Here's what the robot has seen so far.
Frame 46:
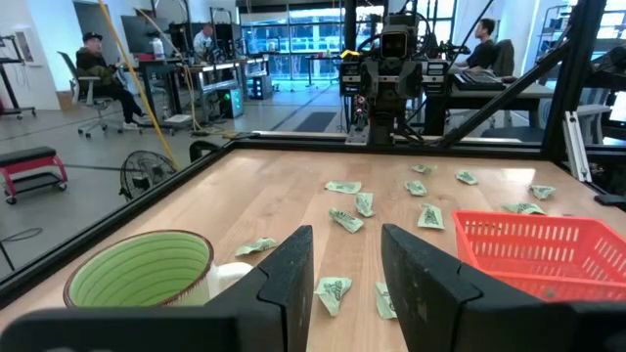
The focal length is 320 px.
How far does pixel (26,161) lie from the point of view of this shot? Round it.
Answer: 9 ft
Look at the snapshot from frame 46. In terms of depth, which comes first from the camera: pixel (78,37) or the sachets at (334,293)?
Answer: the sachets at (334,293)
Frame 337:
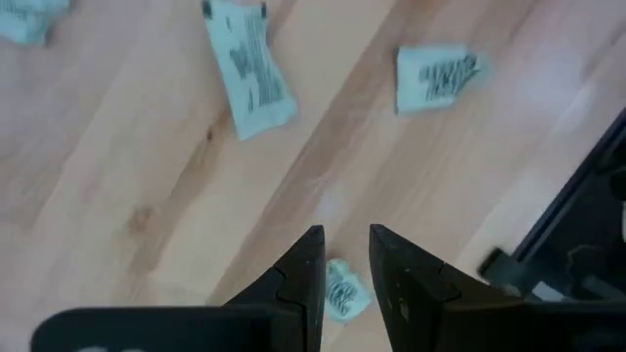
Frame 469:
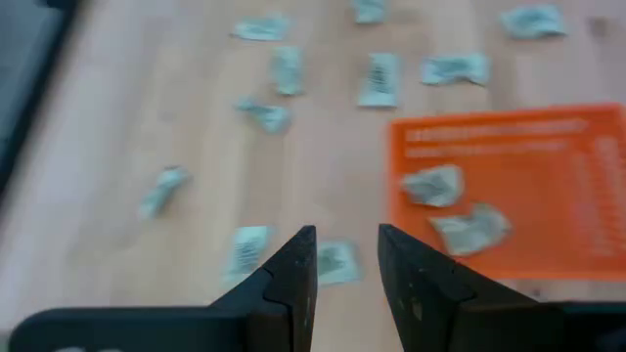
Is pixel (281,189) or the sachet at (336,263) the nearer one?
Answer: the sachet at (336,263)
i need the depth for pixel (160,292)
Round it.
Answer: 1 ft
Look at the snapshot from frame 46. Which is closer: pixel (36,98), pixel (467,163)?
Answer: pixel (467,163)
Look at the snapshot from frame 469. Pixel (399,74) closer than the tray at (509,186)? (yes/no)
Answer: no
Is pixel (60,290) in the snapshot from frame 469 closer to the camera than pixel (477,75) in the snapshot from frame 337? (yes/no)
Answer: no
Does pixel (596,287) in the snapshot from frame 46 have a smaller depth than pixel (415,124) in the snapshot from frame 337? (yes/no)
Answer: no
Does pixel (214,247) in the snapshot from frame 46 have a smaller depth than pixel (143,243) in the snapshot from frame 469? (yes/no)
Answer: no
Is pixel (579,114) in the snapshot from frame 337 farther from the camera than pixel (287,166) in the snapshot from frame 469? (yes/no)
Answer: no
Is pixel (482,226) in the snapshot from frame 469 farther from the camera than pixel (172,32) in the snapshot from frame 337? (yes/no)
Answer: yes
